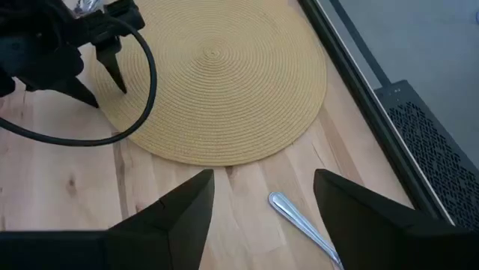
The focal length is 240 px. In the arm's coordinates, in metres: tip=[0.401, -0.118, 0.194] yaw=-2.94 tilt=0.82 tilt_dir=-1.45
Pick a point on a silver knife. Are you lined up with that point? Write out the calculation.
Silver knife: pixel (299, 223)
Going straight down, the gripper lands at: (233, 227)
Error right in the picture ≈ 0.082 m
Error up in the picture ≈ 0.006 m
Picture right, in the arm's axes = (cos(yaw), sin(yaw)) = (cos(-2.94), sin(-2.94)) = (-0.980, -0.200)
Picture up, in the arm's axes = (-sin(yaw), cos(yaw)) = (0.200, -0.980)
Move = error right * picture right + error up * picture up = 0.082 * (-0.980, -0.200) + 0.006 * (0.200, -0.980) = (-0.079, -0.022) m
Target = tip + move = (0.401, -0.118) + (-0.079, -0.022) = (0.322, -0.140) m
Length of the move = sqrt((-0.079)^2 + (-0.022)^2) = 0.082 m
Lined up (within 0.02 m)? 0.082 >= 0.02, so no
